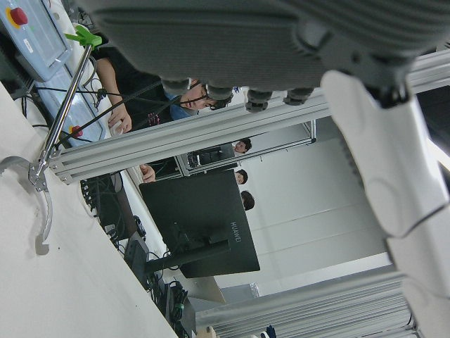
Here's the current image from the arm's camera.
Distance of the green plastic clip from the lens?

99.3 centimeters.

